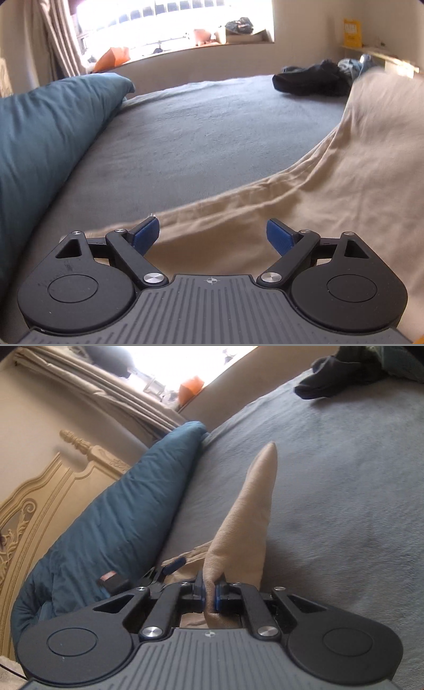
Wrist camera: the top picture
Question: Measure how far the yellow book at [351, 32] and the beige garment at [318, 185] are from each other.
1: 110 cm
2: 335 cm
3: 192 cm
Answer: 3

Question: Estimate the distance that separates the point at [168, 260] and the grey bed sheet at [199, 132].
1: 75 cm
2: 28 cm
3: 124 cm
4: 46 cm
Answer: 2

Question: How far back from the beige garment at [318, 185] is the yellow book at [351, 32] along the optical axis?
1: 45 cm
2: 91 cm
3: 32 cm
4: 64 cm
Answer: 2

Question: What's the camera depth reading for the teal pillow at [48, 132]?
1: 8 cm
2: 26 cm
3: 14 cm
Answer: 2

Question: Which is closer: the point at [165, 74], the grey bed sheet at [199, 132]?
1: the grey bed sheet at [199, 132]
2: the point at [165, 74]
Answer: 1

